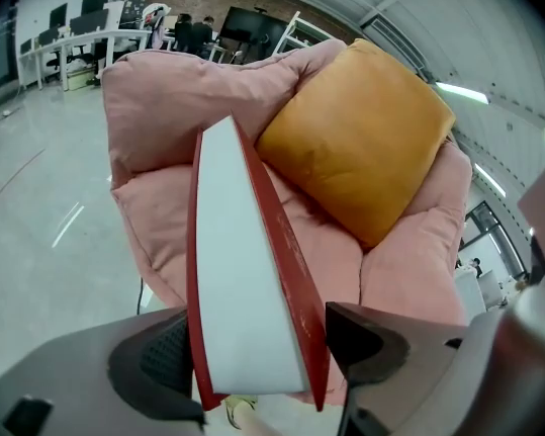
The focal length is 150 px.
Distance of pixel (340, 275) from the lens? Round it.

11 inches

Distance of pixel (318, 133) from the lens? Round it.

11 inches

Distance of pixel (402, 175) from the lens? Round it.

10 inches

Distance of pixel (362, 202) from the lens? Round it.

11 inches

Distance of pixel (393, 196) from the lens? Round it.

10 inches

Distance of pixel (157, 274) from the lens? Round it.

6 inches

